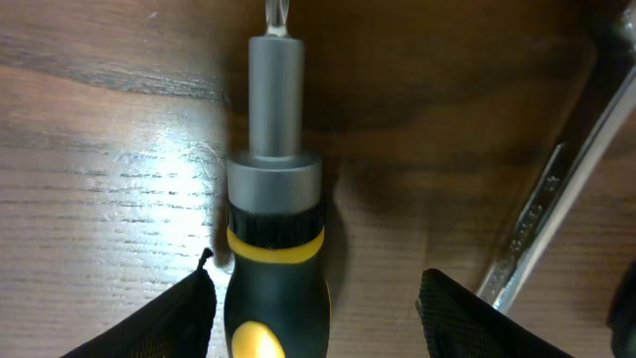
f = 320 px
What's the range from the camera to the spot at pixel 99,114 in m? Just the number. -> 0.083
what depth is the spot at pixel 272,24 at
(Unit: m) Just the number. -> 0.072
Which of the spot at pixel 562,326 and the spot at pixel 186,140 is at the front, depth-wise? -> spot at pixel 186,140
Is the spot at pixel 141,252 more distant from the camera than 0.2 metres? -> no
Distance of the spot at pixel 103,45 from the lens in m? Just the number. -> 0.076
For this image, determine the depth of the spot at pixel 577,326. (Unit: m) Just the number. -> 0.125
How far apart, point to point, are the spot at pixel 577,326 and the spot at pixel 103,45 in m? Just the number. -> 0.184
